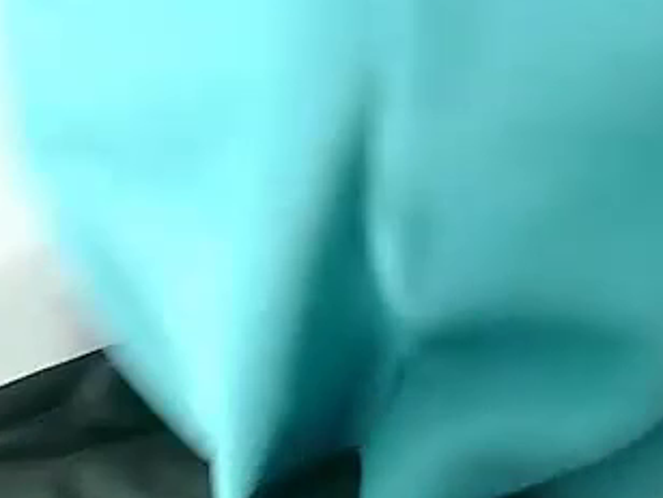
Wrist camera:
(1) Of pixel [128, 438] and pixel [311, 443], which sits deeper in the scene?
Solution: pixel [128, 438]
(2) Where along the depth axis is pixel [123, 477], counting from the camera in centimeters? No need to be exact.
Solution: 54
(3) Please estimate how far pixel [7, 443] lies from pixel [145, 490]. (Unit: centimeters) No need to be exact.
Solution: 9
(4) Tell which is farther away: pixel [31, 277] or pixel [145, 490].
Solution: pixel [31, 277]
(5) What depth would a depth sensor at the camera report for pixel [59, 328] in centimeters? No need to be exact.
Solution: 77
